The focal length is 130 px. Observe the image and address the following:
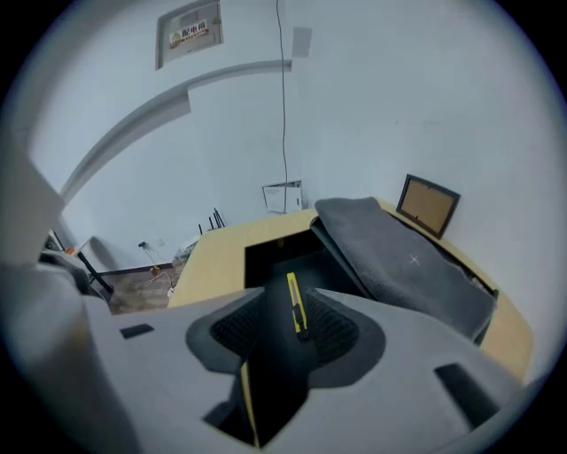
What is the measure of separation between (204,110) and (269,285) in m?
1.011

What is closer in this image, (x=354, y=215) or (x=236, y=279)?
(x=354, y=215)

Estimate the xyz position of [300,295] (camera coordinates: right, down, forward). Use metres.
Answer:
(0.023, 0.101, 0.176)

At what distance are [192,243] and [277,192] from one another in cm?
77.5

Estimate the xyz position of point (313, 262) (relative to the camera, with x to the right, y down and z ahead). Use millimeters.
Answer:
(51, 67, 226)

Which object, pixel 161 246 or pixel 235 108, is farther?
pixel 161 246

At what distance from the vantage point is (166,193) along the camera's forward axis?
90.0 centimetres

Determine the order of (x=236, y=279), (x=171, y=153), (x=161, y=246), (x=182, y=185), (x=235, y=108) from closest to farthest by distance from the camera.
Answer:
1. (x=236, y=279)
2. (x=235, y=108)
3. (x=171, y=153)
4. (x=182, y=185)
5. (x=161, y=246)

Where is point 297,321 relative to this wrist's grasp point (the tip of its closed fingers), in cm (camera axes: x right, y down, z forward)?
(2.2, 6.2, 3.2)

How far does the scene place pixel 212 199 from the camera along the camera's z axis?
101.2 centimetres

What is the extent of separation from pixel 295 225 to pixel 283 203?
59.7 centimetres

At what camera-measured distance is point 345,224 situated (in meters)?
0.170

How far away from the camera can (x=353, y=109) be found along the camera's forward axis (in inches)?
14.79

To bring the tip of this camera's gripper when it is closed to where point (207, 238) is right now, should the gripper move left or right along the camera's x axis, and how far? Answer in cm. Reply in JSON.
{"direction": "left", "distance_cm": 21.4}

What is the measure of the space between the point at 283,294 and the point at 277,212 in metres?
0.839

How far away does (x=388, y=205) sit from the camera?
1.173 feet

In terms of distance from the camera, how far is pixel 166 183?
85.8 cm

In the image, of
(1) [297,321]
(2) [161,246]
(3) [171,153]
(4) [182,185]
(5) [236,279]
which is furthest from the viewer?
(2) [161,246]

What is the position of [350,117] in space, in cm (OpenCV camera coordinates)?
(25.9, -41.9, 41.0)

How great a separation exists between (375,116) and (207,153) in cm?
91.2

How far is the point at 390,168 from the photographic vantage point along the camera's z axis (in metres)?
0.330

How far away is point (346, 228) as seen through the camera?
0.164 metres

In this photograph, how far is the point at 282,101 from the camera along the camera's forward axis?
65.9 centimetres

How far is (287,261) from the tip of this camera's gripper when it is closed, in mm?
135

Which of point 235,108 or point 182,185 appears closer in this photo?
point 235,108

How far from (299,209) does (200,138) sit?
0.806m

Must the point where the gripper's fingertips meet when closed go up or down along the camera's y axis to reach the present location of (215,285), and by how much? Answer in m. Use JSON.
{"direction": "down", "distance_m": 0.058}
